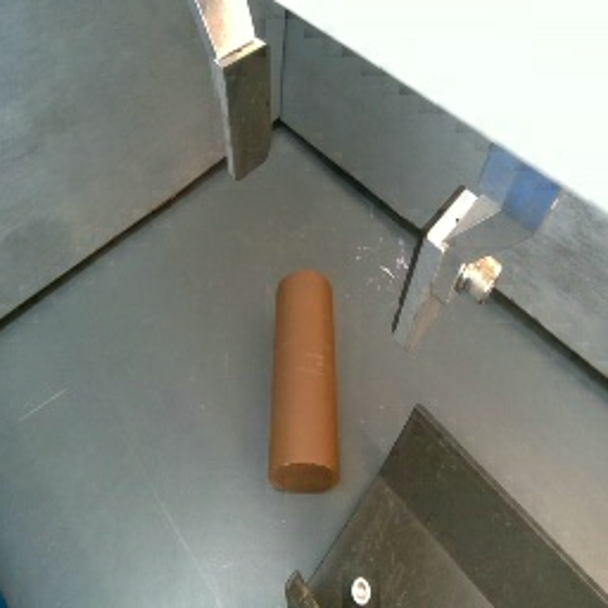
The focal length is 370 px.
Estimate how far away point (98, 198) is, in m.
0.304
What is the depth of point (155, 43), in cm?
32.0
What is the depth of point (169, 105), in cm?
32.9
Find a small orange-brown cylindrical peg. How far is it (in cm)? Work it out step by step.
Position in the image: (305, 393)
Endpoints: (274, 381), (336, 381)
Apparent span = 336 - 274 = 62 px
Actual span ~ 3.7 cm
Depth = focal length * actual span / apparent span = 370 * 3.7 / 62 = 22.1 cm
